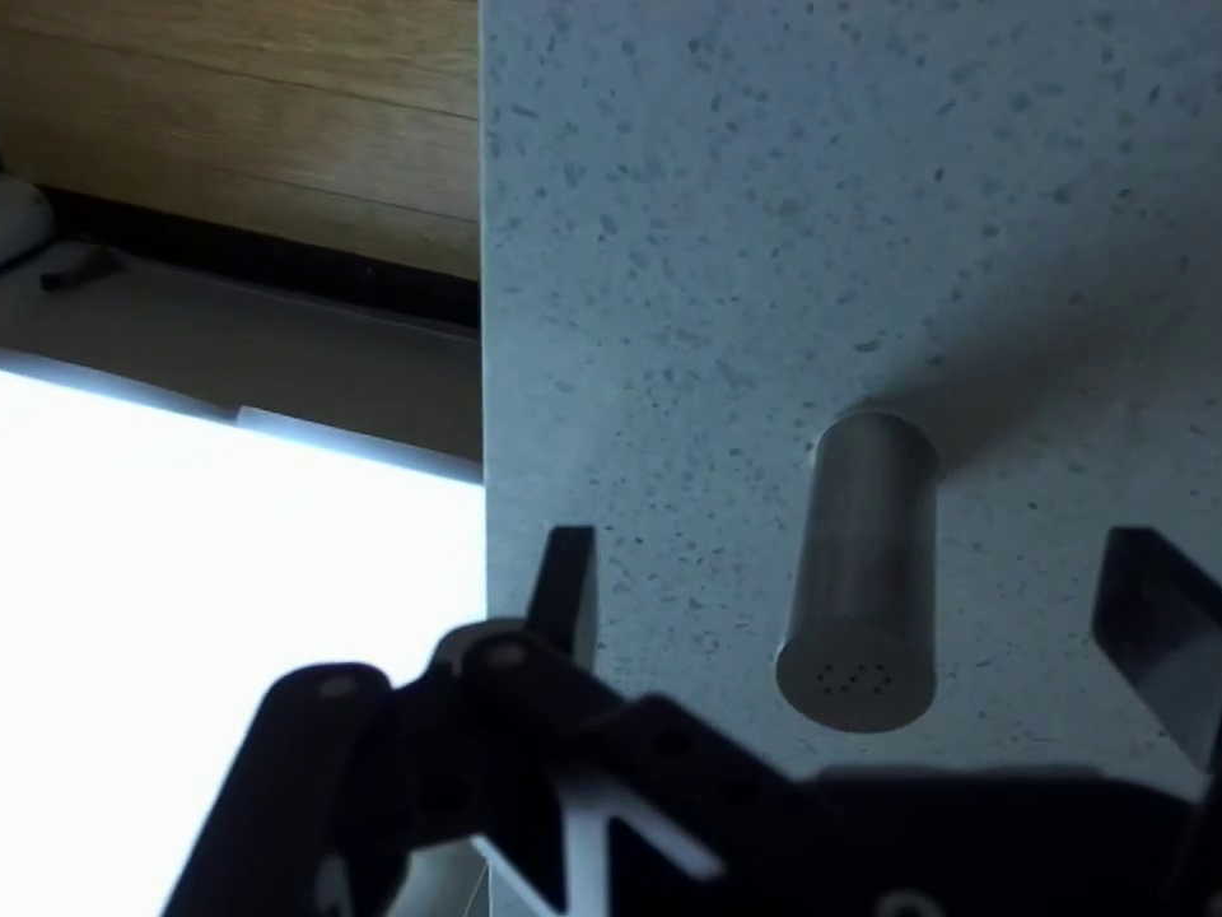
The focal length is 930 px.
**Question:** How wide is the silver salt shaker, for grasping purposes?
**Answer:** ~30 millimetres

